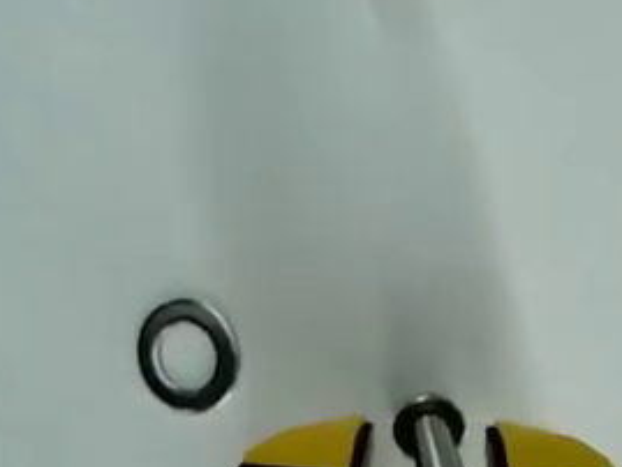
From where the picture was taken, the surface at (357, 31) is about 157 millimetres away.
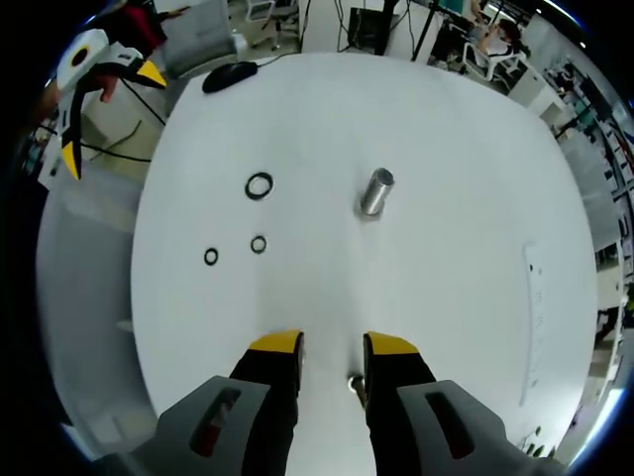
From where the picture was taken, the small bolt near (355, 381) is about 171 millimetres away.
